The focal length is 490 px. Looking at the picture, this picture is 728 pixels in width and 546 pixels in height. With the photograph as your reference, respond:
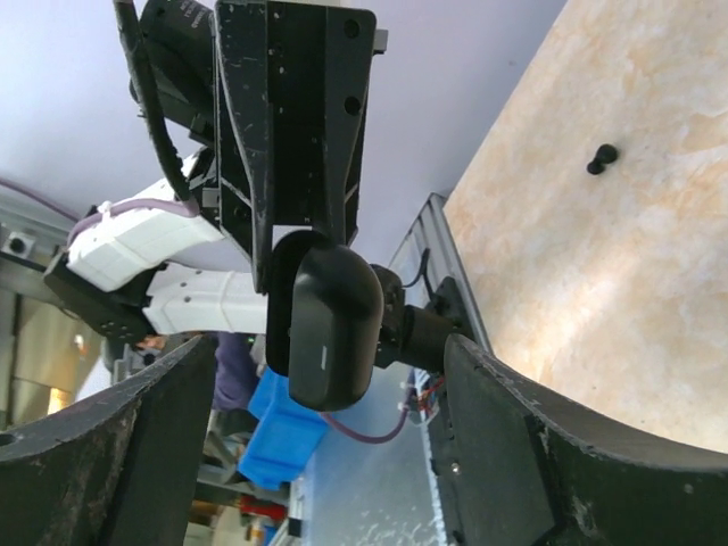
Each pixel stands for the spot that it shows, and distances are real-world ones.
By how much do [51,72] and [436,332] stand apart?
0.628 m

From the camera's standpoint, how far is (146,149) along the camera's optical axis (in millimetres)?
728

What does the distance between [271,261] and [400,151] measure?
1.950 feet

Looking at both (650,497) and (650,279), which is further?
(650,279)

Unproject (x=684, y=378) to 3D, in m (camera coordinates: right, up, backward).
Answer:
(0.184, -0.061, -0.288)

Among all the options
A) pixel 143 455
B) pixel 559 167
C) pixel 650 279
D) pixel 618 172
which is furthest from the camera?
pixel 559 167

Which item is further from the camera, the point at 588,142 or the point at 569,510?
the point at 588,142

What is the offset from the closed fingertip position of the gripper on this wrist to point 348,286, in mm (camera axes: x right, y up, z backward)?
(5, 17, -2)

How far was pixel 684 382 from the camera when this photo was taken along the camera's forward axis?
0.287 metres

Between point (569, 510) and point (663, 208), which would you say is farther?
point (663, 208)

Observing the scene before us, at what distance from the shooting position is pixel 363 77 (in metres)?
0.210

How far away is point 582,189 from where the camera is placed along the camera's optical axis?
0.436 metres

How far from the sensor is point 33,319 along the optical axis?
4.176 metres

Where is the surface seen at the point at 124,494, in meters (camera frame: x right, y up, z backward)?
(-0.041, -0.038, -0.082)

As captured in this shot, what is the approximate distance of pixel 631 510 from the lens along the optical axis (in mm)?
57

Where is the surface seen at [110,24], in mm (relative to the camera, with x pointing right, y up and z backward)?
(-332, 326, -627)

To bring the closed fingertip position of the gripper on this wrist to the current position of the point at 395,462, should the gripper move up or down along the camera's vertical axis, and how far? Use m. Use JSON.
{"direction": "down", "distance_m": 0.201}

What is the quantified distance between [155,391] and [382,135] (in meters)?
0.669

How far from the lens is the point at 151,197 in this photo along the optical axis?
1.327 feet

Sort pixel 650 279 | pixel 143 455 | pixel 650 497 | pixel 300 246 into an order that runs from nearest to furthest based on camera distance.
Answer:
pixel 650 497 → pixel 143 455 → pixel 300 246 → pixel 650 279

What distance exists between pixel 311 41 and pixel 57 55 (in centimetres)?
61.3

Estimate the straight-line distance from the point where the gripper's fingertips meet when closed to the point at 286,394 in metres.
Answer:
0.685

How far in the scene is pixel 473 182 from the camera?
25.75 inches

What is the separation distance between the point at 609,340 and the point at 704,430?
0.091m

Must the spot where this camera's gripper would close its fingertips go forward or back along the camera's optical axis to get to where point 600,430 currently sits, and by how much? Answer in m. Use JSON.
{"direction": "back", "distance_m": 0.068}

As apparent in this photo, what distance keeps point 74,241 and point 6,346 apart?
14.898 ft

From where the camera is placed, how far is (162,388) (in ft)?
0.326
